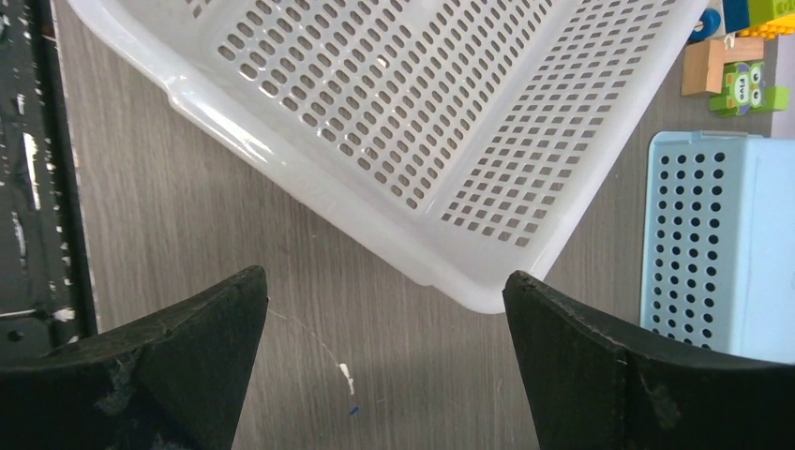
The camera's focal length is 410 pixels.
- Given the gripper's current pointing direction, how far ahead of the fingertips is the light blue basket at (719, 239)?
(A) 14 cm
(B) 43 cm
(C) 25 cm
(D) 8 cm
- A
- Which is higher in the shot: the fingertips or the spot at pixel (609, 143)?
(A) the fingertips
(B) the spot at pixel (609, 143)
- B
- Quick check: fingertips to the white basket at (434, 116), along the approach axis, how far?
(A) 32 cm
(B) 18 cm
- B
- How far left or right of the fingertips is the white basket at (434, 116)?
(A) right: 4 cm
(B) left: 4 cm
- A
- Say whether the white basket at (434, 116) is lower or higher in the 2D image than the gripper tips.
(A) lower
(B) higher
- B
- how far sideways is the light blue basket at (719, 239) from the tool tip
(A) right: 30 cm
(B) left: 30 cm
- A
